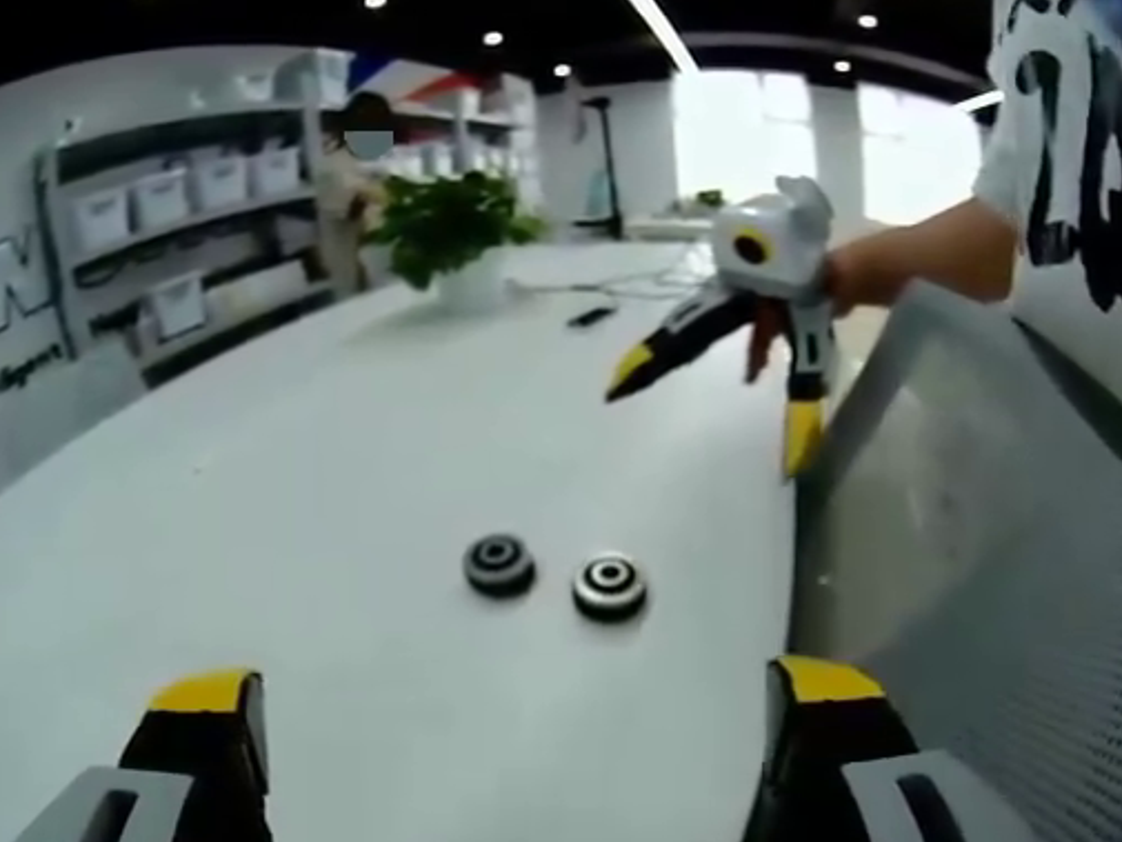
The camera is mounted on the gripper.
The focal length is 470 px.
Q: how wide the small metal wheel at pixel <498, 563> is? Give it in centimeters. Roughly is fine.
A: 4 cm
